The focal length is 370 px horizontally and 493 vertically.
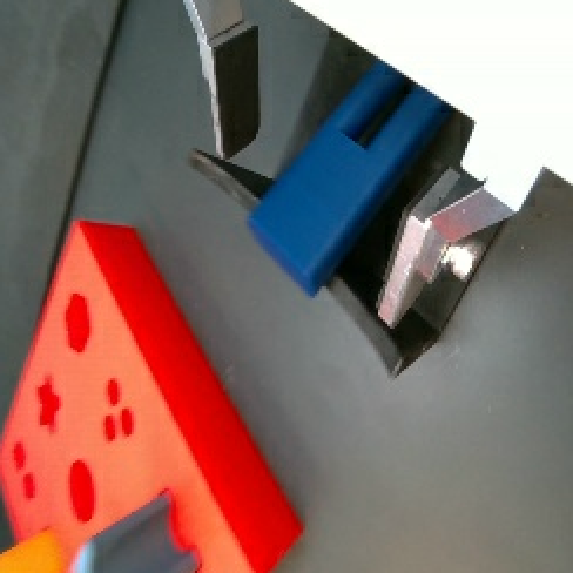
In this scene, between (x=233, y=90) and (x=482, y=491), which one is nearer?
(x=233, y=90)

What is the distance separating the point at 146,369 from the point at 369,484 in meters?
0.145

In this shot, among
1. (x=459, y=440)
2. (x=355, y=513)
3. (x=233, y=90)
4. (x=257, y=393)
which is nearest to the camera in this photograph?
(x=233, y=90)

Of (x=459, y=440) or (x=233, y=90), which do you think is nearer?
(x=233, y=90)

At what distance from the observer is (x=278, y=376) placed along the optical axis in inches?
9.43

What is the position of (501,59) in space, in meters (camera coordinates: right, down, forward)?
(0.037, -0.030, 0.064)

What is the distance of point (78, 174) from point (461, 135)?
34.6cm

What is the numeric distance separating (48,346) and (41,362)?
1.7 centimetres

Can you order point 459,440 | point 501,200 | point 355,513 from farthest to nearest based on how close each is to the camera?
point 355,513 → point 459,440 → point 501,200

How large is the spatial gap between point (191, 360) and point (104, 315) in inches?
2.56

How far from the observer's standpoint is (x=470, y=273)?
0.566 feet

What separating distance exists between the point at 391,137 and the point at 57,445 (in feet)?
0.998

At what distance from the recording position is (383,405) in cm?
20.3

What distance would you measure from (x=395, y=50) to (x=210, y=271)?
0.688ft

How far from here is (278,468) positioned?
0.240m

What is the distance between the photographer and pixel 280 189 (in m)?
0.156

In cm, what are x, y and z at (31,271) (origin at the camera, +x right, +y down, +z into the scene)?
(-26.6, -1.2, 37.9)

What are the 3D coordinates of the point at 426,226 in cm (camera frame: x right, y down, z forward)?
(3.8, -1.2, 10.1)

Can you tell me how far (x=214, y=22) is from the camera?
0.393 feet

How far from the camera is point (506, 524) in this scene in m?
0.173

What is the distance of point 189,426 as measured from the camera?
22.4 centimetres

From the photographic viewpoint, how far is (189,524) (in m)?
0.214

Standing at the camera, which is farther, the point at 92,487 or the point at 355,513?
the point at 92,487
